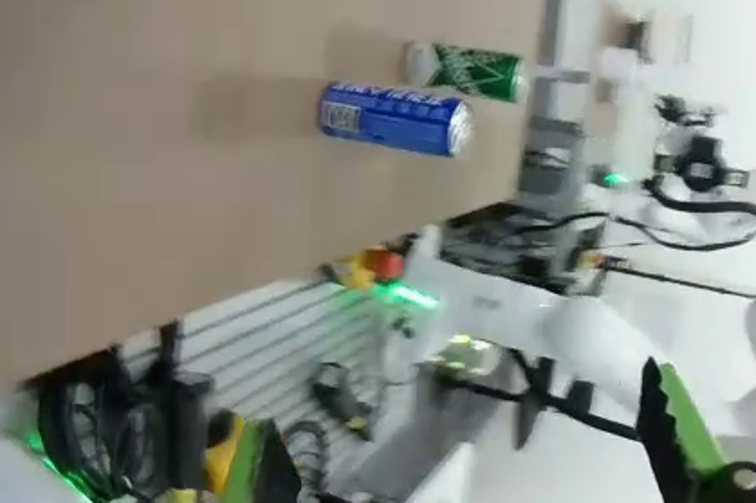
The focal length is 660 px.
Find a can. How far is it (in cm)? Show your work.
Location: (410, 121)
Edge pixels: (320, 108), (470, 129)
Span in the image = √((470 - 320)² + (129 - 108)²) = 151 px
Real span ≈ 13.6 cm
Depth = focal length · real span / span in the image = 660 · 13.6 / 151 = 59.4 cm
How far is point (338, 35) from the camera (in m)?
0.576
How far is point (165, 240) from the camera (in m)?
0.438
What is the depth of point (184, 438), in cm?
64.5
